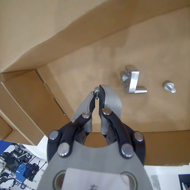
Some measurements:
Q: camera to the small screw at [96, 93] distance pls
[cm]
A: 12.4
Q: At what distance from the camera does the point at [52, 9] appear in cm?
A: 6.4
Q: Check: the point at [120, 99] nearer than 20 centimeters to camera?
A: Yes.
